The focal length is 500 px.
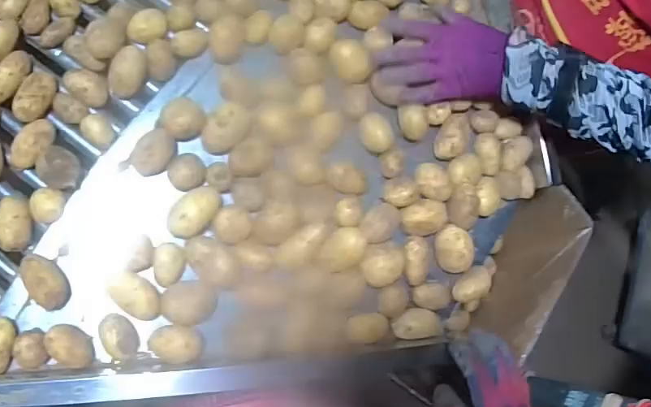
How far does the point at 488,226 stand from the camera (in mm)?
629

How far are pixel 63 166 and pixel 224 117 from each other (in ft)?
0.549

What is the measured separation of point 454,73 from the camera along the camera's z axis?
1.830 ft

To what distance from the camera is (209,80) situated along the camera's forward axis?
53.0cm

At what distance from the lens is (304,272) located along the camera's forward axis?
1.655 feet

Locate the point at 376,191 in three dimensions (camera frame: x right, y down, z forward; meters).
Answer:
(0.058, -0.015, 0.577)

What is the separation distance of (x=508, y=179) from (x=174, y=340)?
0.449 m

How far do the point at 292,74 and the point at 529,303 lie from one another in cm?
57.9

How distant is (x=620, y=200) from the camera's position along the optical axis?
5.359 feet

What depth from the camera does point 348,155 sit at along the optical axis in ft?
1.810

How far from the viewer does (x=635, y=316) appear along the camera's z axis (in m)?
1.400

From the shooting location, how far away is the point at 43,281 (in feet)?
1.358

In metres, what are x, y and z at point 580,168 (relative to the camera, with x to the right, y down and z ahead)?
(0.895, -0.161, 1.614)

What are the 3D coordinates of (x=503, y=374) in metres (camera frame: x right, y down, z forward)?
(0.183, 0.168, 0.466)

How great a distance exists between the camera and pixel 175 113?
19.09 inches
